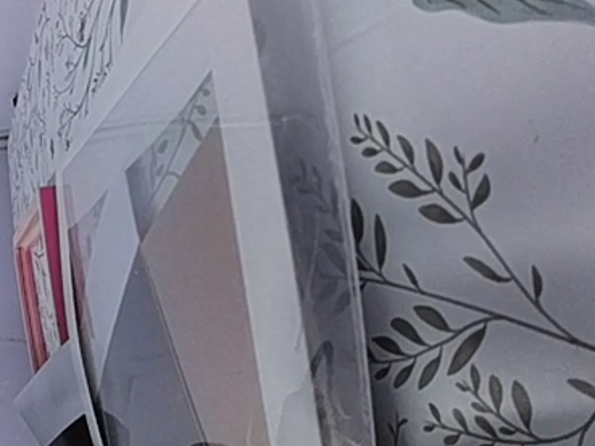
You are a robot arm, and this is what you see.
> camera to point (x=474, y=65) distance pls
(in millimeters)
82 mm
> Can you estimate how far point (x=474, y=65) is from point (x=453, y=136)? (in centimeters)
1.2 cm
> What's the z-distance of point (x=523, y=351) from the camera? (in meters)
0.079 m
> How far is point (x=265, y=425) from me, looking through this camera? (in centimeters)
13.9 cm
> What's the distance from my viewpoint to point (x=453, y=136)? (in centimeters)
8.7 cm
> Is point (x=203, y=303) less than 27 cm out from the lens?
Yes
